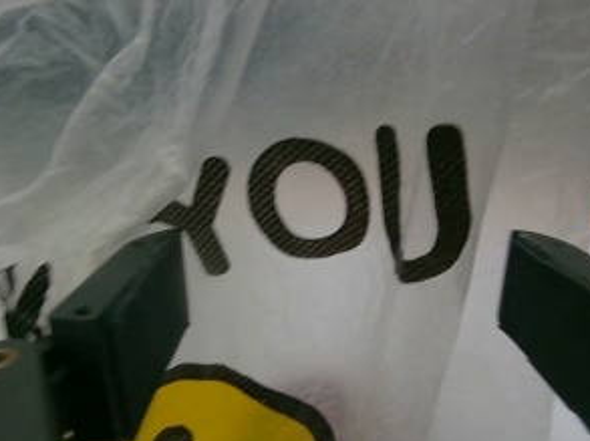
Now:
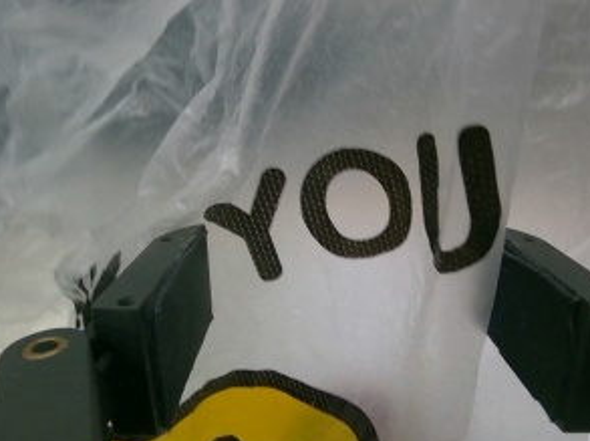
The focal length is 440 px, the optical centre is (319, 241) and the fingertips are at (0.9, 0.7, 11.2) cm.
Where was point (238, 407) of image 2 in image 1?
[187, 399]
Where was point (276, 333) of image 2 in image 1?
[225, 329]
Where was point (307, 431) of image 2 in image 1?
[258, 428]
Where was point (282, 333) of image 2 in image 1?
[231, 329]
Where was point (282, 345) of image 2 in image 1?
[231, 341]
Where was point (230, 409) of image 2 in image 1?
[179, 401]
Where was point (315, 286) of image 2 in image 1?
[265, 284]
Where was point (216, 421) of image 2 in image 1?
[165, 412]
